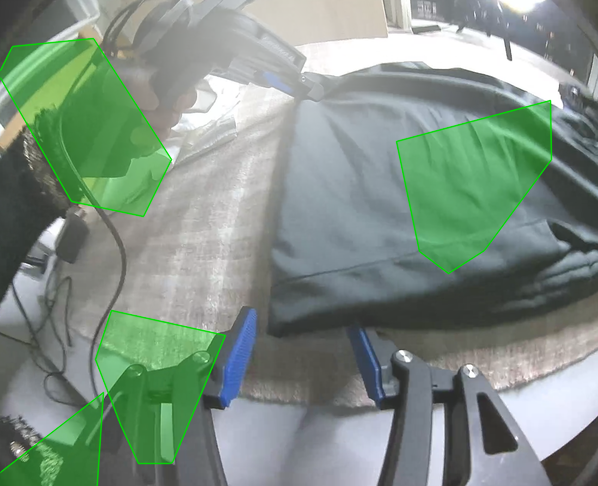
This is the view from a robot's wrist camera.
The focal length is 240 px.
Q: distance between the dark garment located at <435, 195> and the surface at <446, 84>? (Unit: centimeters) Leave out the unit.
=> 14.5
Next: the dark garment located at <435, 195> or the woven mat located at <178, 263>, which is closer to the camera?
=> dark garment
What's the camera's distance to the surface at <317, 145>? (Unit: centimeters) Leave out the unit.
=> 18.7
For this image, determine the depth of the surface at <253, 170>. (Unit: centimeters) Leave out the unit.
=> 20.5
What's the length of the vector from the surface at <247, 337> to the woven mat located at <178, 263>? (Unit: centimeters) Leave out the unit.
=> 11.8
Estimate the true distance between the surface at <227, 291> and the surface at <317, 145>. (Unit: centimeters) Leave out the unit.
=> 13.7
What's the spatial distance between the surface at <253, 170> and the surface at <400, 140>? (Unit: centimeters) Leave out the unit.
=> 13.2
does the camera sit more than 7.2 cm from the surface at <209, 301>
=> yes
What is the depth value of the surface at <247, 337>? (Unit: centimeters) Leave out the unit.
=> 9.5
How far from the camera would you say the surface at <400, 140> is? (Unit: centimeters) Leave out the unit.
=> 16.9
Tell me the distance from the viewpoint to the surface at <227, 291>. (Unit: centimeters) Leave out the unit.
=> 15.7
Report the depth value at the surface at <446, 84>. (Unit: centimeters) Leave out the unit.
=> 16.7
